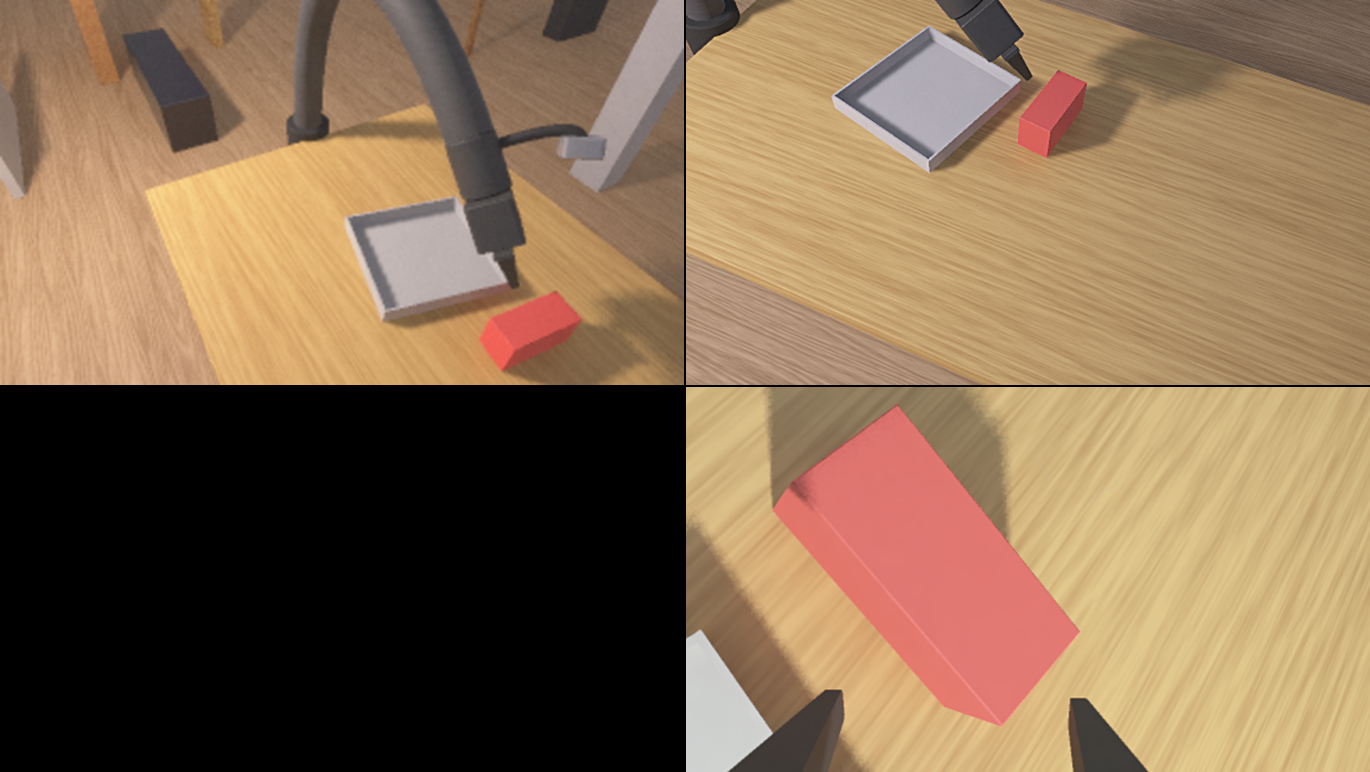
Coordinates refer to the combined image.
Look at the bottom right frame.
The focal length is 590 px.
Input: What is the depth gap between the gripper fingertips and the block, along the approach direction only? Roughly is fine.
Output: 6 centimeters.
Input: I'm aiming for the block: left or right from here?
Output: Left.
